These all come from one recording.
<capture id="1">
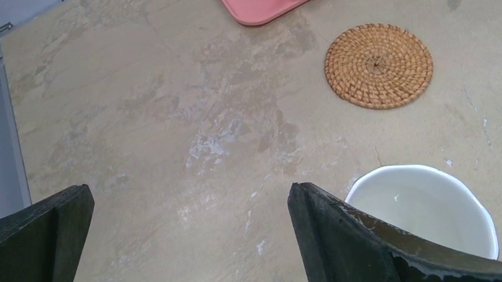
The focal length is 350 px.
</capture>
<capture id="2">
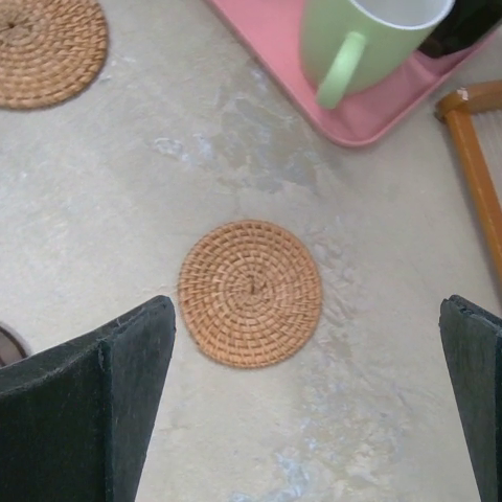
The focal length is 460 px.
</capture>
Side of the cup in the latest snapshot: right.
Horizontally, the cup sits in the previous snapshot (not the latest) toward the right.
